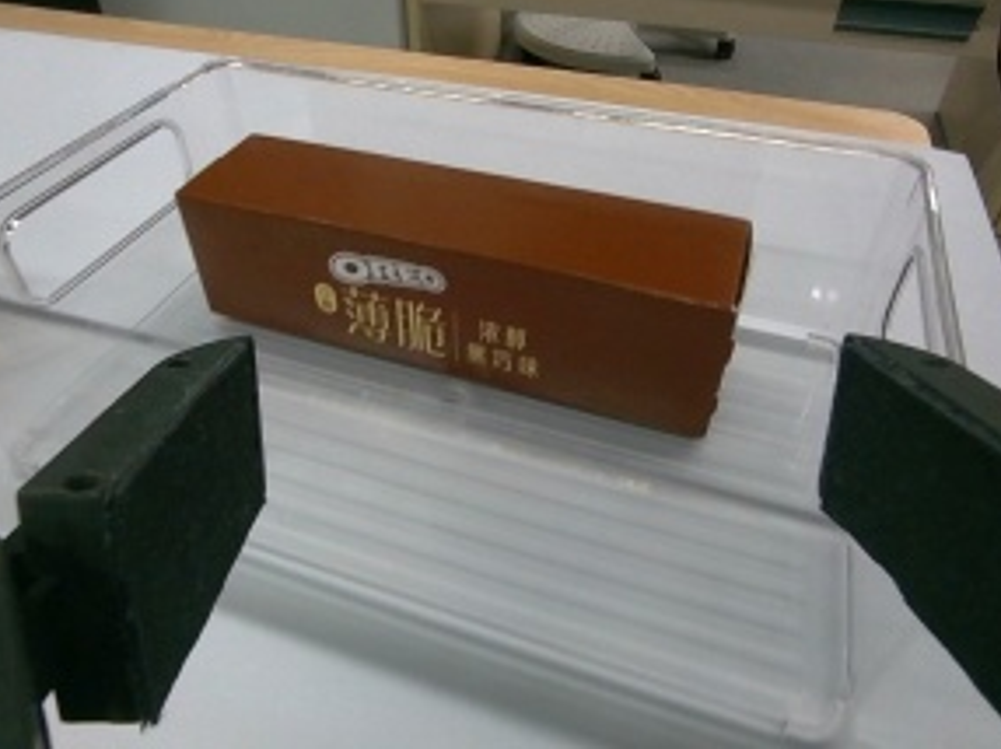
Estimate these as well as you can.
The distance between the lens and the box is 233 mm.
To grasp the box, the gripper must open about 67 mm.
